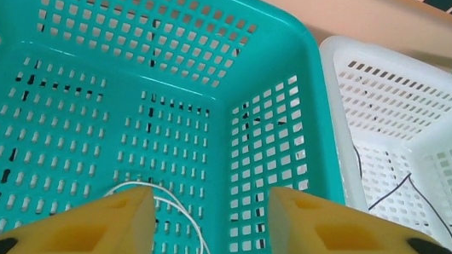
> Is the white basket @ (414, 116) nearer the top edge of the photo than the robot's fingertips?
yes
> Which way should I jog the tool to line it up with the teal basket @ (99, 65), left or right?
left
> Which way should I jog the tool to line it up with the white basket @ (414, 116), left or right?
right
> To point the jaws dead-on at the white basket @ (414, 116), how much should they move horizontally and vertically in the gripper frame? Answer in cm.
23.7 cm right, 13.7 cm down
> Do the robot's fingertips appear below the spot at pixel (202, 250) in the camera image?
no
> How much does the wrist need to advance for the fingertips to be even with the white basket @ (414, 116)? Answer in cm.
26.0 cm
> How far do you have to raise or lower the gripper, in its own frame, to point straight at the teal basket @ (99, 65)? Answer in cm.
4.8 cm down
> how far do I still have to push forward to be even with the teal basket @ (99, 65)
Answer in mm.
201 mm
